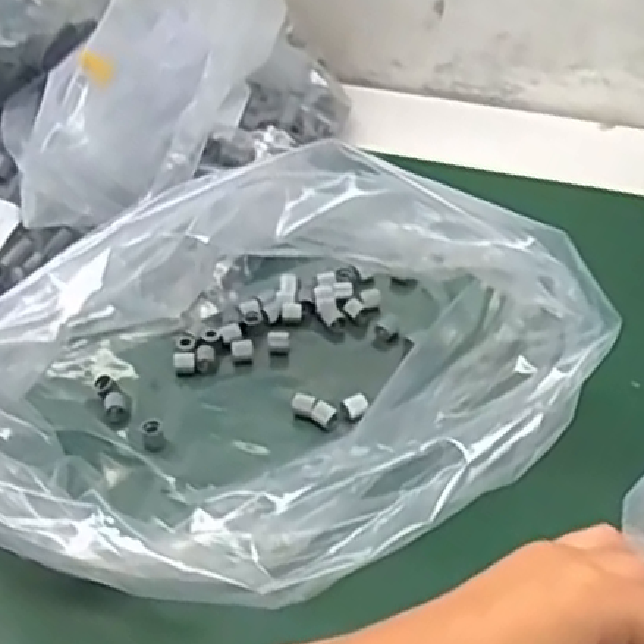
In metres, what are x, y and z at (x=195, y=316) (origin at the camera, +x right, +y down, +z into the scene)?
(-0.061, -0.002, 0.456)

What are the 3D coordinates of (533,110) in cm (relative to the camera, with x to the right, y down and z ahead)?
(12.6, -12.6, 60.5)

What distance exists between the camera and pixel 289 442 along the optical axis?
39.5cm

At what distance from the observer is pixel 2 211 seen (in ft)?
1.466

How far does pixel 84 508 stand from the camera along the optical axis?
307 millimetres

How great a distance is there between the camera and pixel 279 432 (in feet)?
1.313

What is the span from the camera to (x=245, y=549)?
336 millimetres

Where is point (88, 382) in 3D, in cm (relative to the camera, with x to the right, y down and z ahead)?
(-10.4, 2.7, 41.8)

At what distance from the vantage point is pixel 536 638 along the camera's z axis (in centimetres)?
25.3

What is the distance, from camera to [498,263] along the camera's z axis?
0.372 m

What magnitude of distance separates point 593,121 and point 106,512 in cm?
40.8

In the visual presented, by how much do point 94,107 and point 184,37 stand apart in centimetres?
9.2

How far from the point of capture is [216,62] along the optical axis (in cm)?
46.1

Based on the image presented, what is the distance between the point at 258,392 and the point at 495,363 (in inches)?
3.97

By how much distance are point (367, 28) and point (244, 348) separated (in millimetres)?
278

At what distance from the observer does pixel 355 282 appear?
1.534 feet
